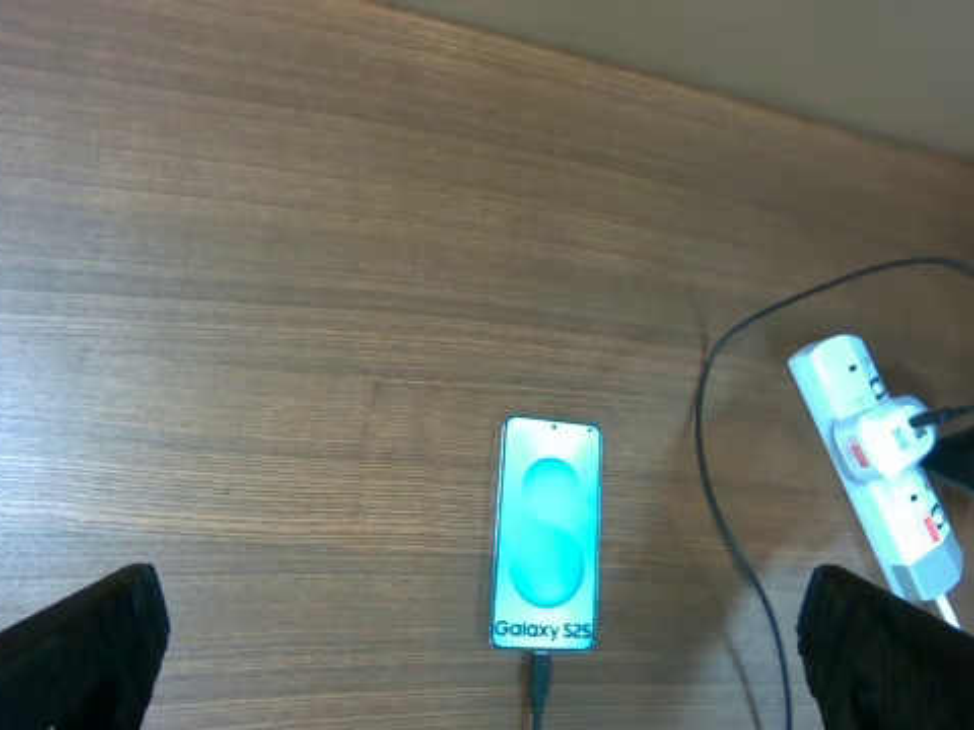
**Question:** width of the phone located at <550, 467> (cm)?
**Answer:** 7.0 centimetres

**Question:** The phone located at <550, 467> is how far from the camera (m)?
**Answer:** 0.435 metres

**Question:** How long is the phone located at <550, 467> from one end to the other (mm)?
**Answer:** 144 millimetres

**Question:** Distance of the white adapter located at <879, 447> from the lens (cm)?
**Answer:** 46.1 centimetres

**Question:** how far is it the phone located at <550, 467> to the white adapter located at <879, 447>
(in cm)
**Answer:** 23.6 centimetres

